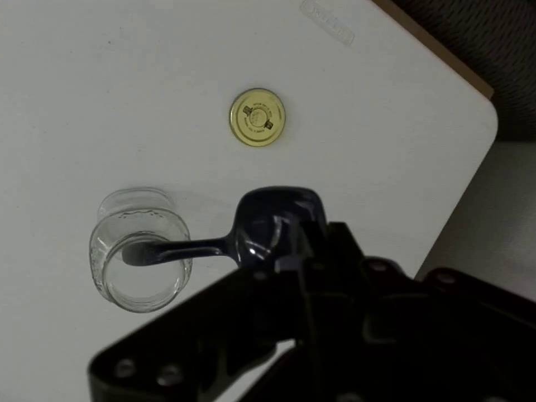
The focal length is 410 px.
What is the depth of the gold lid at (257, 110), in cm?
46.7
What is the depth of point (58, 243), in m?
0.447
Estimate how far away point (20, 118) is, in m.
0.413
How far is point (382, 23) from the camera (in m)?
0.502
